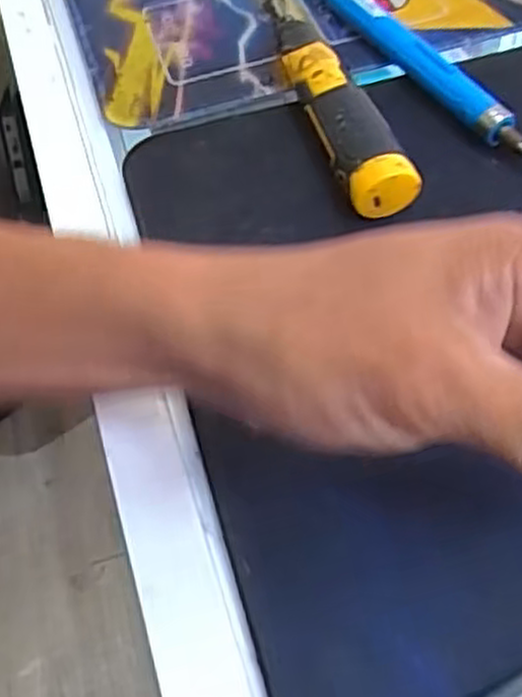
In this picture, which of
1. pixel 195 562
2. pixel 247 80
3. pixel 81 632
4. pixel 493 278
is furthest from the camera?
pixel 81 632

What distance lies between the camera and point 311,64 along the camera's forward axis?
0.389 meters

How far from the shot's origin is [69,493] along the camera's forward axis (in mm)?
1442

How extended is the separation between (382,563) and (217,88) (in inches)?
10.49

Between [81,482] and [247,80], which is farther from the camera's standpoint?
[81,482]

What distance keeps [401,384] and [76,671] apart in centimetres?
124.5

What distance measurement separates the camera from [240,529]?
29.7cm

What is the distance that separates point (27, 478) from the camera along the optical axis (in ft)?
4.816

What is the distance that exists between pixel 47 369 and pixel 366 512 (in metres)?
0.125

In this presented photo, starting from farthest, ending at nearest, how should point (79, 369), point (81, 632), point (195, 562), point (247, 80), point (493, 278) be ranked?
1. point (81, 632)
2. point (247, 80)
3. point (195, 562)
4. point (79, 369)
5. point (493, 278)

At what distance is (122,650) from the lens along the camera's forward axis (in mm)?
1293

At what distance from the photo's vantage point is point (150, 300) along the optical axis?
0.791ft

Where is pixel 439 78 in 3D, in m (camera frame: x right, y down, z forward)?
(0.091, -0.137, 0.391)

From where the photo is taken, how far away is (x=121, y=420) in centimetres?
32.1

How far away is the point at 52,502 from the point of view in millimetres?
1443

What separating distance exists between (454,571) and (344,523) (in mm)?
41

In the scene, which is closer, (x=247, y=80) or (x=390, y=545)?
(x=390, y=545)

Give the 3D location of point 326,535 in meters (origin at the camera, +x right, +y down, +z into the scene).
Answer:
(0.024, 0.067, 0.292)

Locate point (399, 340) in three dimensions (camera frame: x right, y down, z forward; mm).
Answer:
(34, -2, 192)

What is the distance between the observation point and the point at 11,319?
268mm

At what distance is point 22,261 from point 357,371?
12.9cm

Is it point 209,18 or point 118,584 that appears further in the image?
point 118,584

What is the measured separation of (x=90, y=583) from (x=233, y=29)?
44.01 inches
